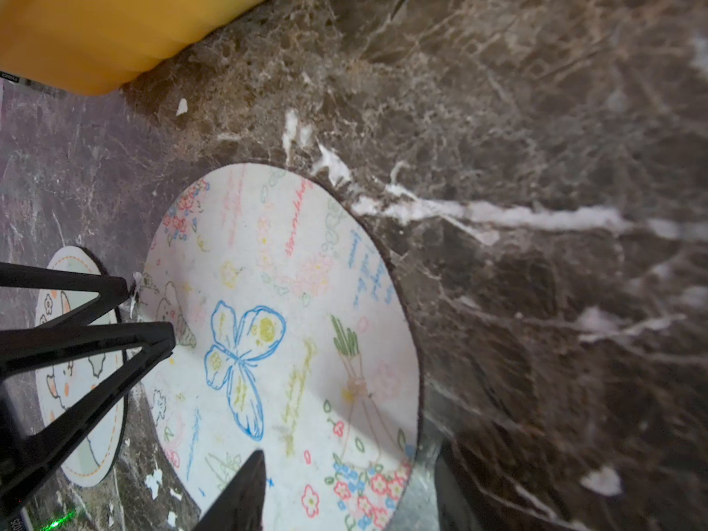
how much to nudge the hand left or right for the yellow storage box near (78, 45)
left by 12.7 centimetres
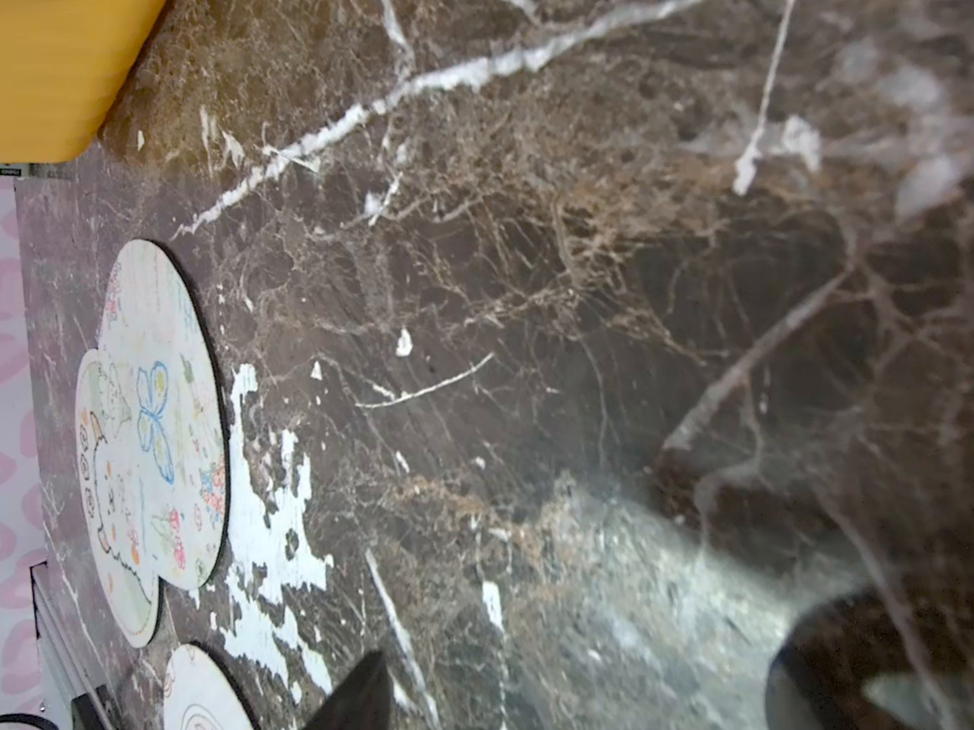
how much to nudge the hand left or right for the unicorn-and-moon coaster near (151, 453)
left by 22.9 centimetres
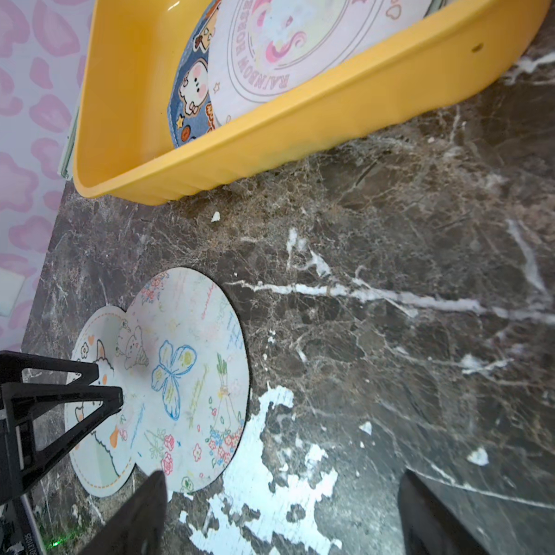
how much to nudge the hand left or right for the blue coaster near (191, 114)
left by 8.4 centimetres
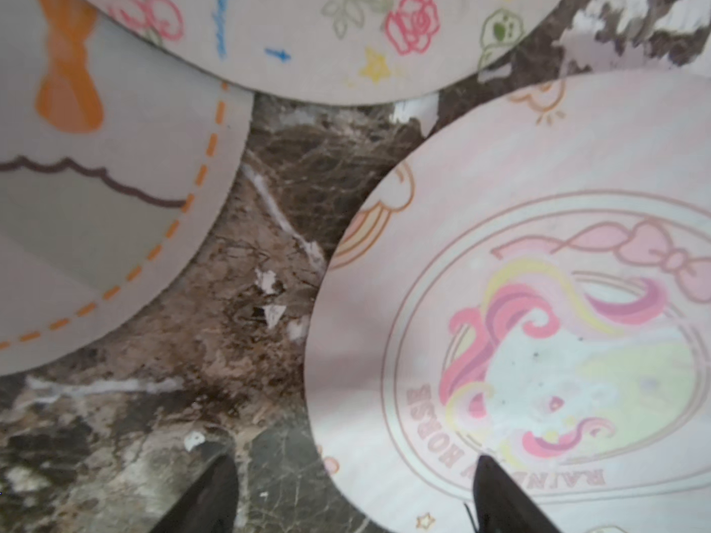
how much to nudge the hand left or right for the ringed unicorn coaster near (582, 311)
right by 7.5 centimetres
